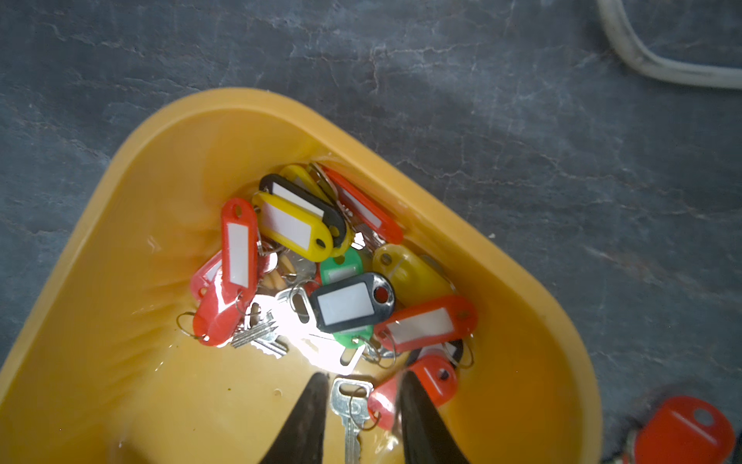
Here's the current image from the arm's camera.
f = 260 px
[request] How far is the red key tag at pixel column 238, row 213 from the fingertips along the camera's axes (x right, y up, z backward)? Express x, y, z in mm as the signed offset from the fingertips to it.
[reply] (-61, 58, -31)
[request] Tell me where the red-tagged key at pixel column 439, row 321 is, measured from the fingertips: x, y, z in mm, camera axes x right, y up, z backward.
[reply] (34, 12, -22)
